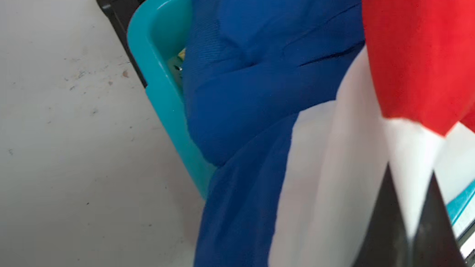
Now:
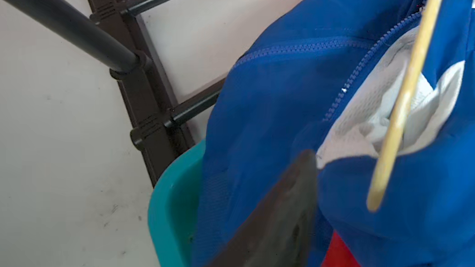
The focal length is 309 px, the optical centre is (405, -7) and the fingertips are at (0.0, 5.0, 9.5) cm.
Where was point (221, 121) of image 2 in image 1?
out of view
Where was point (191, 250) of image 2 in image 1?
[180, 70]
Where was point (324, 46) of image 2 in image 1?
out of view
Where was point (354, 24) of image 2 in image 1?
out of view
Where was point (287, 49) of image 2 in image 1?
out of view
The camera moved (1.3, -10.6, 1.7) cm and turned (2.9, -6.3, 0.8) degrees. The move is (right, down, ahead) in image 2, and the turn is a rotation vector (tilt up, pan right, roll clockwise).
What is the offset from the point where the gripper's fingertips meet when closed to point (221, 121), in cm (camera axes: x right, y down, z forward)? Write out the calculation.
In image 1: out of view, so can't triangulate
Depth by eye: about 23.2 cm
Right of the camera: about -13.9 cm
Down from the camera: about 9.0 cm
Offset = (right, down, depth) - fingertips = (-13.9, 9.0, 23.2) - (0.0, 5.0, 9.5) = (-13.9, 4.0, 13.7) cm
If I closed now, would that point be between the fingertips? no
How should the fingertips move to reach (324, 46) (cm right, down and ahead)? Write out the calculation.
In image 1: out of view, so can't triangulate
Depth by eye: about 24.9 cm
Right of the camera: about -6.5 cm
Down from the camera: about 4.0 cm
Offset = (right, down, depth) - fingertips = (-6.5, 4.0, 24.9) - (0.0, 5.0, 9.5) = (-6.5, -1.0, 15.4) cm
If I closed now, would that point be between the fingertips? no
